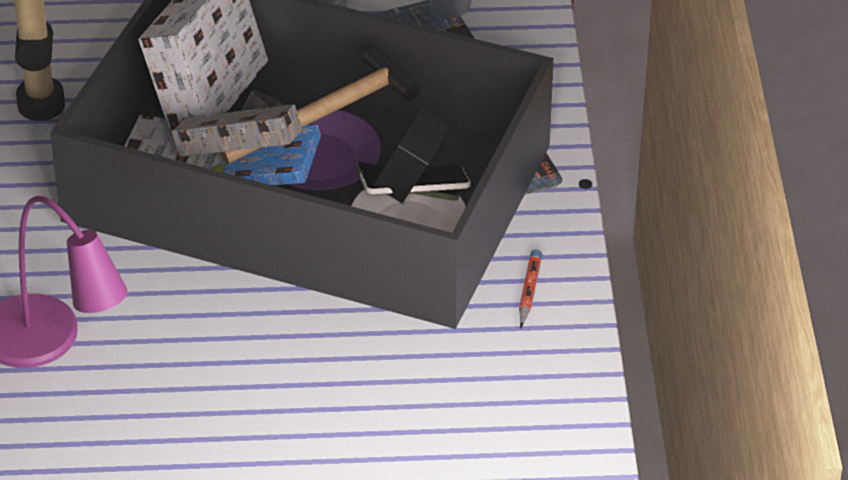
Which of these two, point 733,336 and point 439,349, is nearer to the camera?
point 439,349

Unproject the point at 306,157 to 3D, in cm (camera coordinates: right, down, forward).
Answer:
(-16.3, -11.4, 386.9)

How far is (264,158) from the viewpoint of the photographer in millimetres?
3889

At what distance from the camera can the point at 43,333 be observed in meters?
3.799

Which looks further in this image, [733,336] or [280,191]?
[733,336]

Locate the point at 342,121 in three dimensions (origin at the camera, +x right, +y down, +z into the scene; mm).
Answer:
(-120, -174, 4112)

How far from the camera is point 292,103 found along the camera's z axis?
13.659ft

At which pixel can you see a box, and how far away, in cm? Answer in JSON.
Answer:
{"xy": [237, 130], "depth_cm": 385.0}

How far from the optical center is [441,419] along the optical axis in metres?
3.713

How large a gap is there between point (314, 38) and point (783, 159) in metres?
1.628

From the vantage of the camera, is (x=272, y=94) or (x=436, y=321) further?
(x=272, y=94)

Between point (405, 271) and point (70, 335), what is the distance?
464 millimetres

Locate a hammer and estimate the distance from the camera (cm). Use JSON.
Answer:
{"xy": [351, 93], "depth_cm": 395.5}

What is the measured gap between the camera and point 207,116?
12.813 ft

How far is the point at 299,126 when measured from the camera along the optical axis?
12.662 feet

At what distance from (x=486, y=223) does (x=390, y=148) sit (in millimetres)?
301

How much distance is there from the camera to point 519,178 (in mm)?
3969

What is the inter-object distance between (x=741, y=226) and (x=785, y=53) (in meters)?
1.809

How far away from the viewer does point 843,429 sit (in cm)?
497.2
